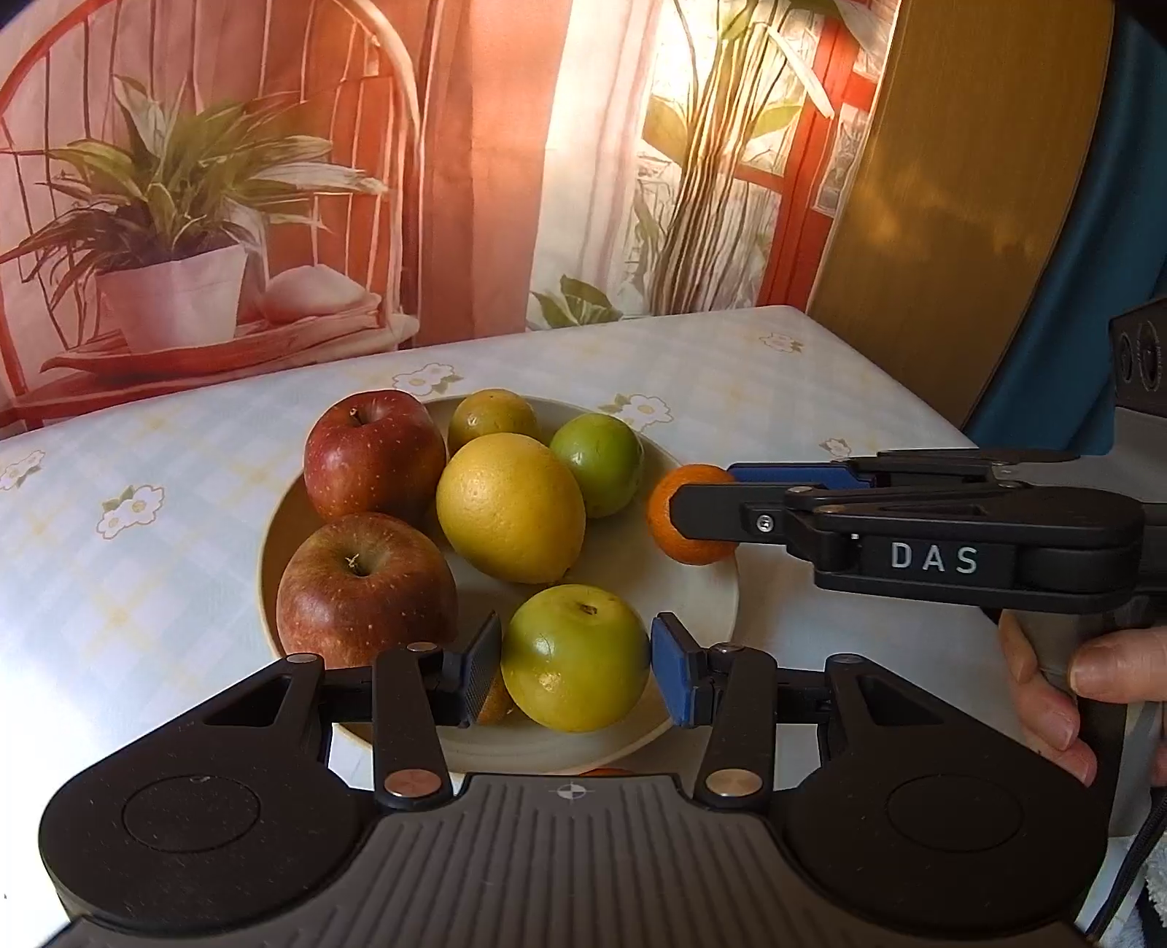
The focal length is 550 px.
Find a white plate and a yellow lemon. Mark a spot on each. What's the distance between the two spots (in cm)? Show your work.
White plate: pixel (621, 561), depth: about 24.6 cm
Yellow lemon: pixel (512, 515), depth: about 19.4 cm
Difference across the image: about 5.0 cm
Depth difference = 24.6 - 19.4 = 5.2 cm
Straight-line distance = sqrt(difference across the image^2 + depth difference^2) = sqrt(5.0^2 + 5.2^2) = 7.2 cm
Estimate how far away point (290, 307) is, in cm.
39.9
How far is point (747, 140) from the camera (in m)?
0.459
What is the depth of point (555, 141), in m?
0.406
